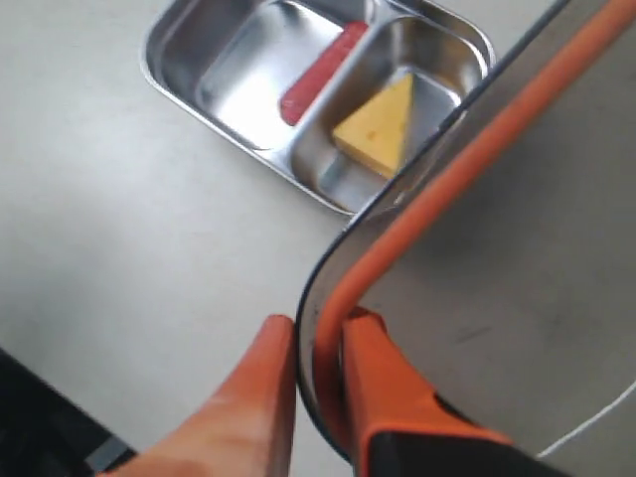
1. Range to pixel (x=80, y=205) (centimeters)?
Maybe 39.0 cm.
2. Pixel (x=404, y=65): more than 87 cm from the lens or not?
no
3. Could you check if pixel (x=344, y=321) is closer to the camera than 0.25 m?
yes
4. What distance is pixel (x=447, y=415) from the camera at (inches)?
I'd say 2.9 in.
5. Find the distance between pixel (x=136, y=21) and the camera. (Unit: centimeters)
Estimated at 43.5 cm.
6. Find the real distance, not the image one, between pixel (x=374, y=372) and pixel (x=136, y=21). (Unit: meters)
About 0.435 m, straight-line.
